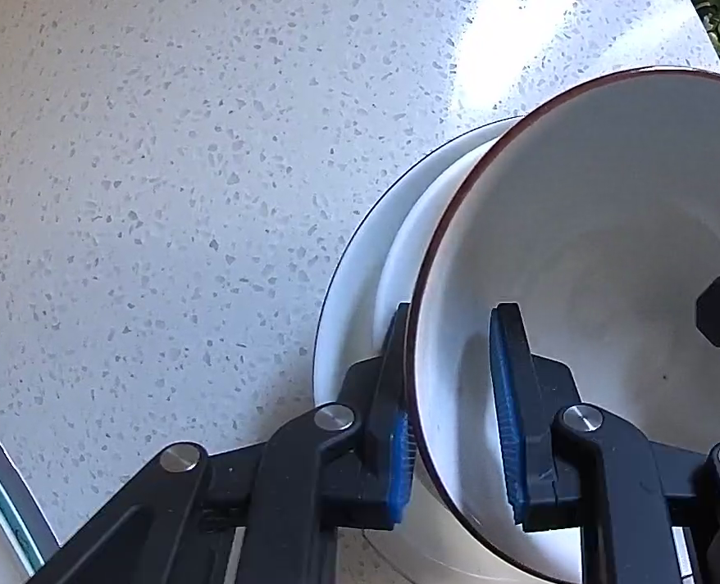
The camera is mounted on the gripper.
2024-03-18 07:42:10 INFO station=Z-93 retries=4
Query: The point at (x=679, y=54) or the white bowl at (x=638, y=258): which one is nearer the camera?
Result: white bowl at (x=638, y=258)
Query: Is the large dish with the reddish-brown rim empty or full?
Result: The part of it in view looks empty.
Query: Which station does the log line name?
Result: Z-93
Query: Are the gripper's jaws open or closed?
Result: partly open
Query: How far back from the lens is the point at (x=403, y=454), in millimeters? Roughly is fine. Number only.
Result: 82
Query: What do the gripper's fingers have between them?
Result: the rim of a bowl
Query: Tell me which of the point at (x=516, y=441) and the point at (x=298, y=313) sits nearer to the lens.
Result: point at (x=516, y=441)
